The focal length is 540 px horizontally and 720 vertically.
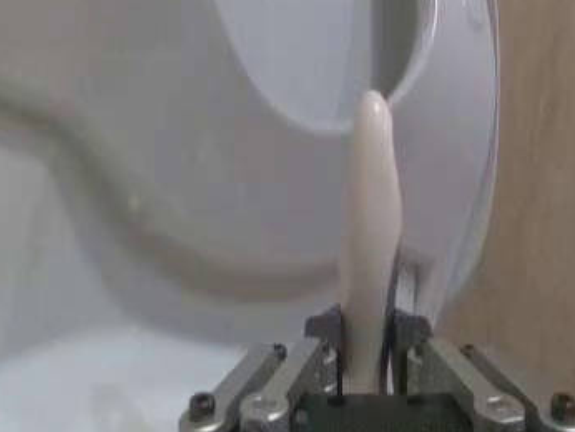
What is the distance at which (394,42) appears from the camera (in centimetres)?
41.7

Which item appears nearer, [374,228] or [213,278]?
[374,228]

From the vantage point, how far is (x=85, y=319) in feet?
0.954

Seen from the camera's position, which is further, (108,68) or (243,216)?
(243,216)

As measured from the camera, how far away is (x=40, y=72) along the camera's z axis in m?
0.250

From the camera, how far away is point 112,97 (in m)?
0.263

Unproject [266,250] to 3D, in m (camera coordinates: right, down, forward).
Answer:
(-0.012, 0.015, 0.333)

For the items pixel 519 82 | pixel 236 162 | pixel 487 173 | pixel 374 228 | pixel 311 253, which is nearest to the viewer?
pixel 374 228

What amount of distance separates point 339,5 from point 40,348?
272mm

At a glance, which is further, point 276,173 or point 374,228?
point 276,173

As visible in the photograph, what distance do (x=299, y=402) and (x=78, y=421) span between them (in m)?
0.165

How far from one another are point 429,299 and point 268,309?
0.137 meters

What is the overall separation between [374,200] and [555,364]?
1.901 ft

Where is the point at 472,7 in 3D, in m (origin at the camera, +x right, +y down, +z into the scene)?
(0.149, -0.126, 0.413)

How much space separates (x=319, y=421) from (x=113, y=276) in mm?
192

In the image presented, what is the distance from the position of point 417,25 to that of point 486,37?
0.070m

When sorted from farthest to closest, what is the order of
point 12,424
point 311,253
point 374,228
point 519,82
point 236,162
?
point 519,82 > point 311,253 > point 236,162 > point 12,424 > point 374,228

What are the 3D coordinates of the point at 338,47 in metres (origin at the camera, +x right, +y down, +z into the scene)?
(0.039, -0.098, 0.409)

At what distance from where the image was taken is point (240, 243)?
32.1cm

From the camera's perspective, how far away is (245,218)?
0.318 meters

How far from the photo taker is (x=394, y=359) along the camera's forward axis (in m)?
0.182

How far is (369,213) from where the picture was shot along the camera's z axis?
0.179 metres

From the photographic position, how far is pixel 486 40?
417 mm
